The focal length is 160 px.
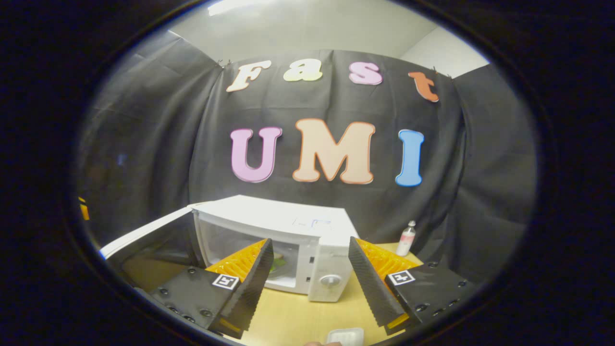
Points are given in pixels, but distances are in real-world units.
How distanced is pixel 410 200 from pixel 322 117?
2.070ft

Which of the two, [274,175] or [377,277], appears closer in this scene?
[377,277]

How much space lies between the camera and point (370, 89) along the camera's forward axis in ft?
2.116

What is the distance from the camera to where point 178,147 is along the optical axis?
2.174 ft

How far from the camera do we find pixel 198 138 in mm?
752

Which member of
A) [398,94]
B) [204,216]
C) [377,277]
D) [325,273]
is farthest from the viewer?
[398,94]

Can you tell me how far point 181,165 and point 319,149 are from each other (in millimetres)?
821

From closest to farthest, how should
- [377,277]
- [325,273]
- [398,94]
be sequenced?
[377,277], [325,273], [398,94]

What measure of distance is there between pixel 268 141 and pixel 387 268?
2.399 feet

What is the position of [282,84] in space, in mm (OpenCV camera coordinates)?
(-144, -582, 713)

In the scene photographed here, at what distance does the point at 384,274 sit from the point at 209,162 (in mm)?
942

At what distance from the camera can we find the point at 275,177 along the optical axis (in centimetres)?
71.5

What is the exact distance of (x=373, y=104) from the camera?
2.114 ft

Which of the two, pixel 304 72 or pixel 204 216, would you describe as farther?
pixel 304 72

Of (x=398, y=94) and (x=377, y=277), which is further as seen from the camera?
(x=398, y=94)

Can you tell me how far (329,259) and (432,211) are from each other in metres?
0.746

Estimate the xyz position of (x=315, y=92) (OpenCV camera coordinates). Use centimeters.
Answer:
(3.9, -49.3, 68.4)

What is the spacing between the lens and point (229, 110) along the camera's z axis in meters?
0.751

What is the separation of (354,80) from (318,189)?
69.2 cm

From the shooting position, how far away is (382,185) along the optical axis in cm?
65.5

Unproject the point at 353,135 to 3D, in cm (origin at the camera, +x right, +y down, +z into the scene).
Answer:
(20.5, -21.2, 65.7)

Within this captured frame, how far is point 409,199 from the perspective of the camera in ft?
2.102

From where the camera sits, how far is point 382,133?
0.644 meters
